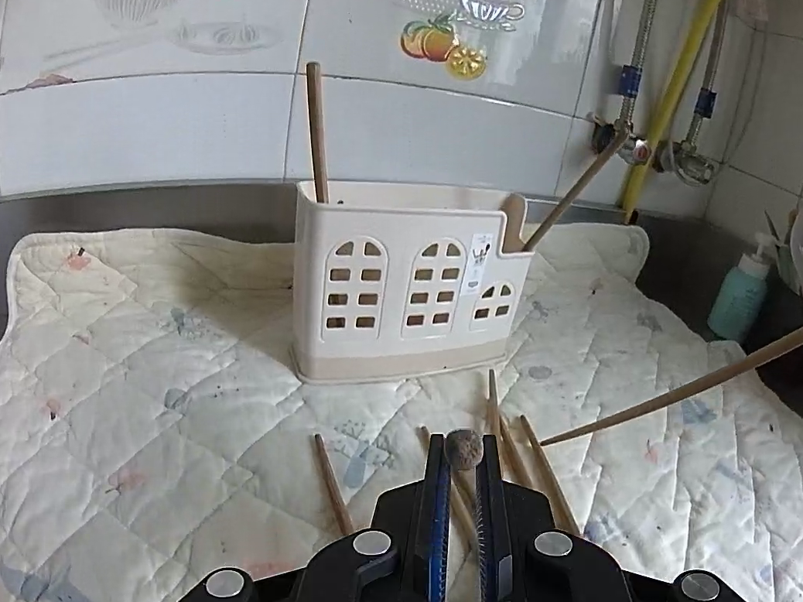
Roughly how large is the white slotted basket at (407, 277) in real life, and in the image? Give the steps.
True size ≈ 15.6 cm
Opposite edges: (412, 184), (412, 375)
Apparent size = 375 − 184 = 191 px
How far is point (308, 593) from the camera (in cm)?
6.6
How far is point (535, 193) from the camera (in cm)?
57.8
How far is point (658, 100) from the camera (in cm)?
57.2
